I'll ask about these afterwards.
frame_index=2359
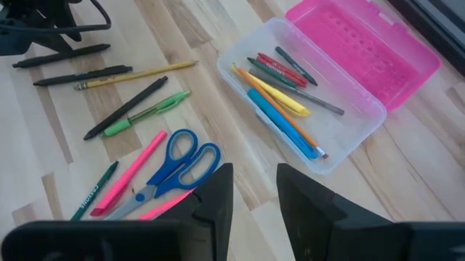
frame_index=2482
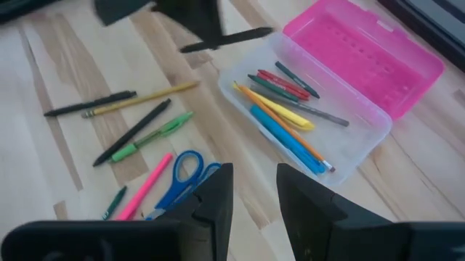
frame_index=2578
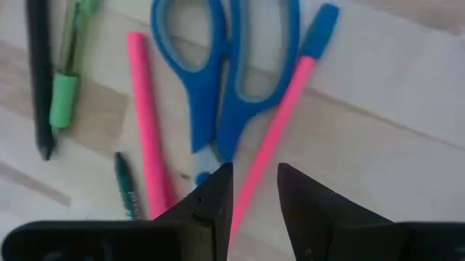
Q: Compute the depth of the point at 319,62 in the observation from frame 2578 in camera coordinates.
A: Roughly 11.6 centimeters.
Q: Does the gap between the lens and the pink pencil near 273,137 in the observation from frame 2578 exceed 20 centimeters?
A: No.
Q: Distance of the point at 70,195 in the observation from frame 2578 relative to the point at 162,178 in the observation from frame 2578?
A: About 8.2 centimeters.
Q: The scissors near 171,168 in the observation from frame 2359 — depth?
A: About 31.0 centimeters.
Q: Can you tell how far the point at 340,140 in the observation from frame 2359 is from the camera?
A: About 33.1 centimeters from the camera.
